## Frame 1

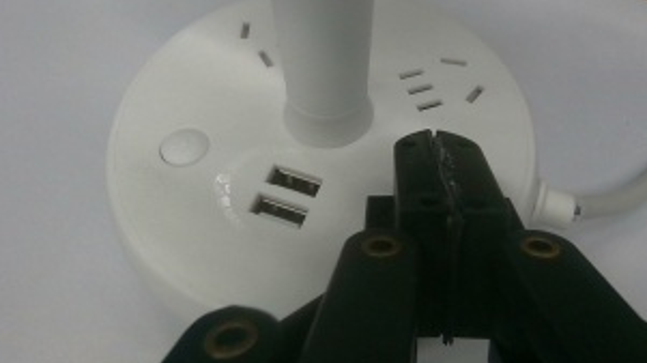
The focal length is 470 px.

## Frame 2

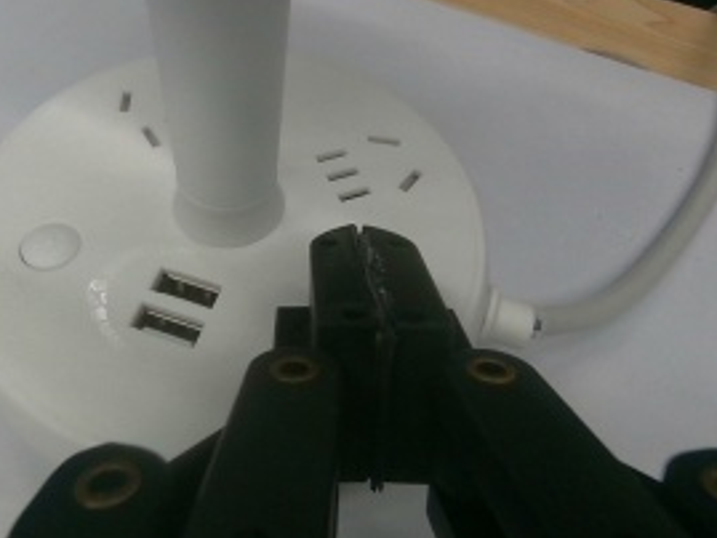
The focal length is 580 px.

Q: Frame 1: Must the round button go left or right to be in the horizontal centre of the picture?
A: right
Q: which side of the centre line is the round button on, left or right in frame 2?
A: left
